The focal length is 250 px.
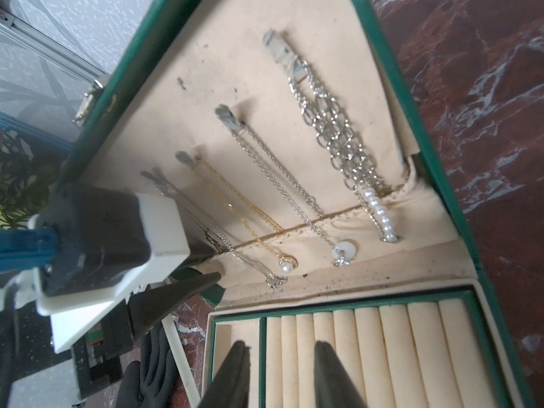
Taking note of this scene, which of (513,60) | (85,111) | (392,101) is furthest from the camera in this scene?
(513,60)

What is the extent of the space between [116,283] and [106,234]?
30mm

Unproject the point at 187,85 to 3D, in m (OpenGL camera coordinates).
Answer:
(-0.040, 0.052, -0.121)

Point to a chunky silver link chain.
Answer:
[337, 131]

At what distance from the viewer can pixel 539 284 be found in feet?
0.48

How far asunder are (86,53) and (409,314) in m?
0.82

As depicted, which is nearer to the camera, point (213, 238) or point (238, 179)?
point (238, 179)

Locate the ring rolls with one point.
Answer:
(394, 351)

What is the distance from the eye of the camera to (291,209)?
162mm

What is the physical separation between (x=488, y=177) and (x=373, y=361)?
0.15 m

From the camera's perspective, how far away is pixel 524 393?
10.1cm

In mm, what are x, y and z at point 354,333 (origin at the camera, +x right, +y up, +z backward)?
(54, -79, -160)

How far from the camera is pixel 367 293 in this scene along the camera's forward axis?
0.16 m

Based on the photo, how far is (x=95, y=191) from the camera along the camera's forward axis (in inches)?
4.27

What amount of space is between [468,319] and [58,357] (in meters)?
0.23

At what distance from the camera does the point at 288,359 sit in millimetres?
185

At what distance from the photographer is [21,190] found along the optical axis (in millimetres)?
371

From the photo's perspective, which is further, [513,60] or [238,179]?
[513,60]

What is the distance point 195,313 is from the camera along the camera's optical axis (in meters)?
0.37
